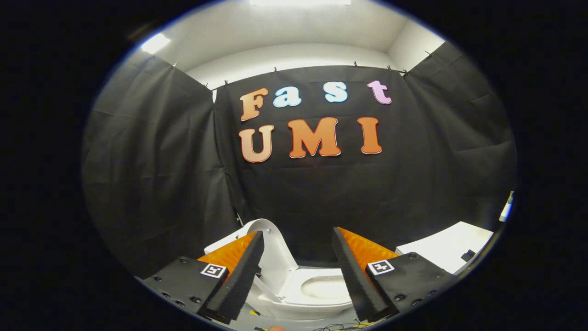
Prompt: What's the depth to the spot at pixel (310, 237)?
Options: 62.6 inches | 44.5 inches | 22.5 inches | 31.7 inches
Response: 44.5 inches

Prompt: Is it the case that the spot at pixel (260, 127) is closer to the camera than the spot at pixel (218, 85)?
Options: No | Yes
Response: Yes

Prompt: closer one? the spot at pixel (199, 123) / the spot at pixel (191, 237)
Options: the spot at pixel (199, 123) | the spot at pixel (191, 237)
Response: the spot at pixel (191, 237)

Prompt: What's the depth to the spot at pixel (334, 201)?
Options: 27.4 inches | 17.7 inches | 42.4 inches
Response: 42.4 inches

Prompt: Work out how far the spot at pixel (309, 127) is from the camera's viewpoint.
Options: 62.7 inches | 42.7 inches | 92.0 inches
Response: 42.7 inches

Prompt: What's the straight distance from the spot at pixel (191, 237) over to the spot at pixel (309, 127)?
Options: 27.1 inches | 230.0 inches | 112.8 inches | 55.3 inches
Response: 55.3 inches

